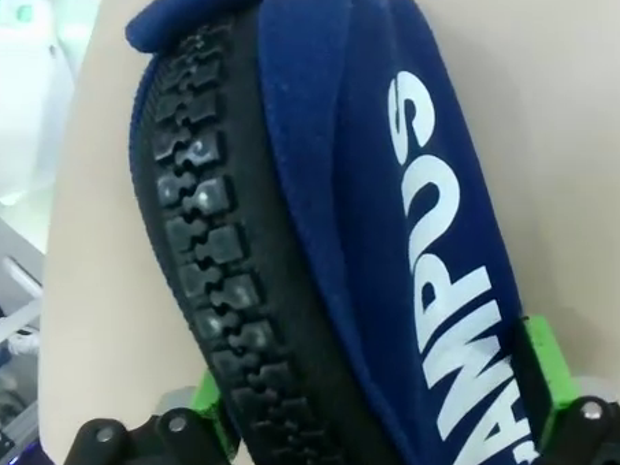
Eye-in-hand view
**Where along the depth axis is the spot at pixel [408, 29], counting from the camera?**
approximately 4.3 inches

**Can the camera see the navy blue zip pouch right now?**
yes

